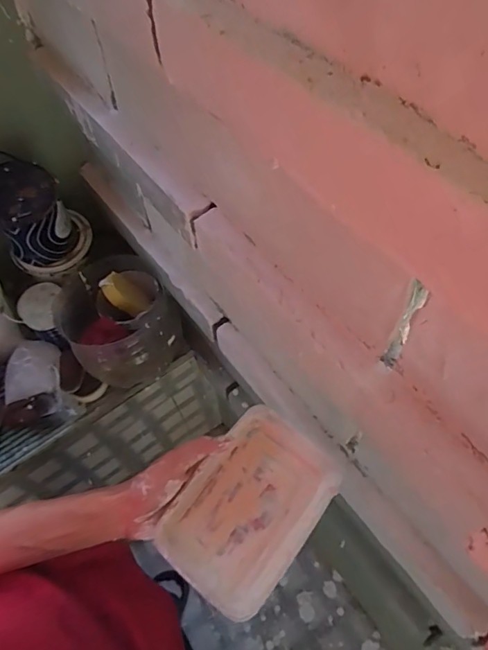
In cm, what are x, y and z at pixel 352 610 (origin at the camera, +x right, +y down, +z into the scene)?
(29.7, 78.2, 129.4)

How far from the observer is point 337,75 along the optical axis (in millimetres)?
331

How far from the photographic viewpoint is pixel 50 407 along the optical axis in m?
1.032

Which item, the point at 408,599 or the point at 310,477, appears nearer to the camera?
the point at 310,477

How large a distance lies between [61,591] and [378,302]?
15.92 inches

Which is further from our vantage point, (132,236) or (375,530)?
(132,236)

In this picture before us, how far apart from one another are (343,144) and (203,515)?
0.359 m

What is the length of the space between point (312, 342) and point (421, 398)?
13.1cm

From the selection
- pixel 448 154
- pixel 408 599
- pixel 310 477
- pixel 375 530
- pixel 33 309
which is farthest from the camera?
pixel 33 309

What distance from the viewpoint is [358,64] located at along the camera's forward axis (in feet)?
1.050

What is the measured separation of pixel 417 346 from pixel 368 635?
1162 mm

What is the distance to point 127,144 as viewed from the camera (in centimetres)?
74.7

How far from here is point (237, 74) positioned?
347mm

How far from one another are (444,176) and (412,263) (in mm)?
85

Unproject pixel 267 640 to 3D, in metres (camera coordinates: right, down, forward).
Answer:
(0.062, 0.843, 1.263)

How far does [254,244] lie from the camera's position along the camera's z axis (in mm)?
617

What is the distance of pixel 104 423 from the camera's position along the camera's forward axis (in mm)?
1104

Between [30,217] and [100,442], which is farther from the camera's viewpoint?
[100,442]

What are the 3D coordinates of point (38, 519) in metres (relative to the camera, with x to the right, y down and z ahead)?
(-0.178, 0.168, 0.409)

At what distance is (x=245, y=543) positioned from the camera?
0.458m

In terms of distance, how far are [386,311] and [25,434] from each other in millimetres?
872

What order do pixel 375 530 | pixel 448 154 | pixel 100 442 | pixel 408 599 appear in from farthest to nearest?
pixel 100 442 > pixel 408 599 > pixel 375 530 > pixel 448 154

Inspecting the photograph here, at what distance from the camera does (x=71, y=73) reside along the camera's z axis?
890 millimetres
